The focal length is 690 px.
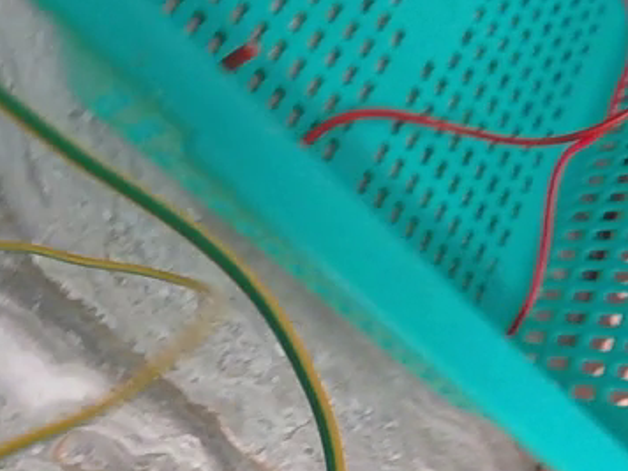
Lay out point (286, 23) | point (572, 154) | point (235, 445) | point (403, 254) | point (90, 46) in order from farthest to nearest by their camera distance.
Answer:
point (572, 154) → point (286, 23) → point (235, 445) → point (403, 254) → point (90, 46)

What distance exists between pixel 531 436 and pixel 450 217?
0.145 metres

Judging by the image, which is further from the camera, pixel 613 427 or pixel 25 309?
pixel 613 427

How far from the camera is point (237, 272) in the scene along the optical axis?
224mm

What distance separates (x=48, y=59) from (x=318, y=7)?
3.95 inches

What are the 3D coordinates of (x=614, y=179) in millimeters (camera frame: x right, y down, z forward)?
(134, -25, 308)

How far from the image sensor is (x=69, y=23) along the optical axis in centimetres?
10.5

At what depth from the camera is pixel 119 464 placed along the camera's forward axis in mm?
198

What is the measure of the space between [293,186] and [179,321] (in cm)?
10.9

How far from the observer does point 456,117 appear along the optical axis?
29.2 centimetres

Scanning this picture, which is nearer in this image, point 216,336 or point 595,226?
point 216,336

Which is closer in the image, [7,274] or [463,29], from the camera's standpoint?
[7,274]

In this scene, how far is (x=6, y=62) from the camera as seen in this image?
0.199 meters

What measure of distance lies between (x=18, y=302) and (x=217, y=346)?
0.062 metres

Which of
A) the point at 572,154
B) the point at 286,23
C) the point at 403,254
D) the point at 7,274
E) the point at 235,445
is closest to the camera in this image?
the point at 403,254

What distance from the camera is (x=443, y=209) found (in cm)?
28.2

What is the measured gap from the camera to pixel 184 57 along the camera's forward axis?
0.366 feet

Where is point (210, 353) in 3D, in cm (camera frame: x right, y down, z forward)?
(-3.3, 3.8, 22.0)

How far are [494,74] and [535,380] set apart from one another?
0.194 metres

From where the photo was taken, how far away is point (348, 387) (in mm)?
247

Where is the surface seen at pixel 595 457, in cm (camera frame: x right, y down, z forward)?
(6.6, 5.2, 15.6)

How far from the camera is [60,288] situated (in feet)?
0.649

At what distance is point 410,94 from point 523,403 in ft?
0.541
